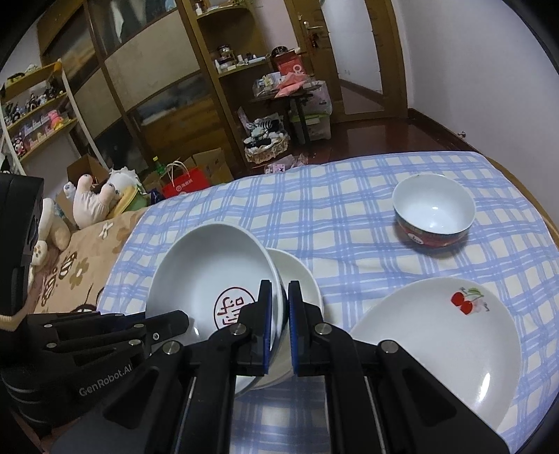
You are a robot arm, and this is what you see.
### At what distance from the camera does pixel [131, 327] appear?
approx. 0.101 meters

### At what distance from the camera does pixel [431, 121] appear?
approx. 1.275 meters

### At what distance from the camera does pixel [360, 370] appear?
approx. 0.054 meters

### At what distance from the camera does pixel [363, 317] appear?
approx. 0.156 meters

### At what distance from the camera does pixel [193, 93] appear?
approx. 1.103 meters

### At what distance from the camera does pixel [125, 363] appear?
approx. 0.063 meters

